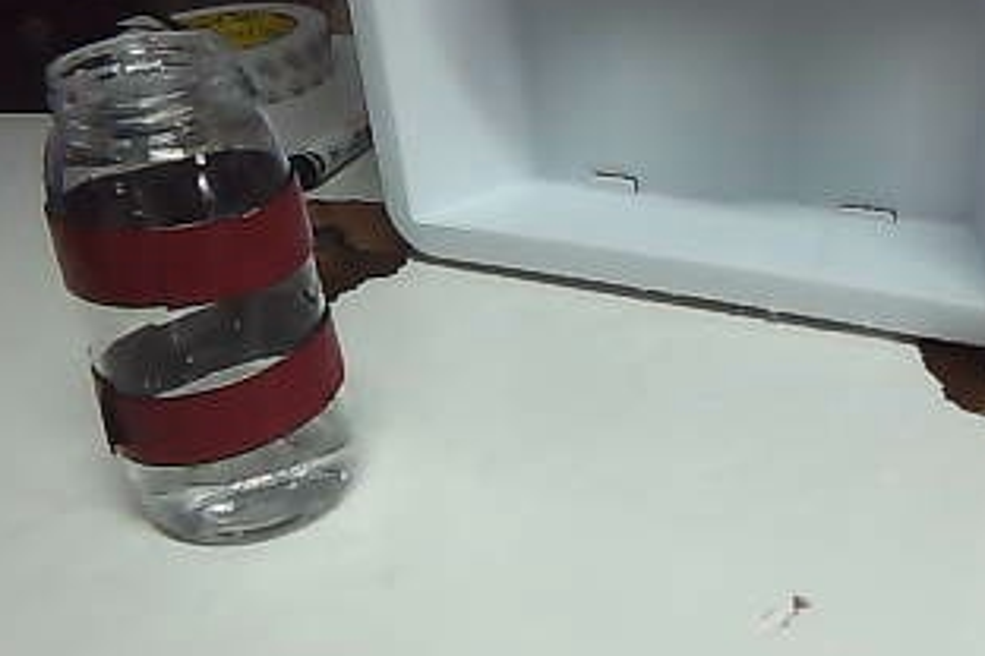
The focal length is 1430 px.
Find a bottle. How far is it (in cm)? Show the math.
Position in the image: (175, 212)
Edges: (126, 36), (264, 535)
Size in the image = √((264 − 126)² + (535 − 36)²) = 518 px
Physical size ≈ 13.5 cm
Depth = focal length × physical size / size in the image = 1430 × 13.5 / 518 = 37.3 cm
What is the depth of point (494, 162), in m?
0.56
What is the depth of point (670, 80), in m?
0.51
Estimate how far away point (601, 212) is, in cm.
53.7
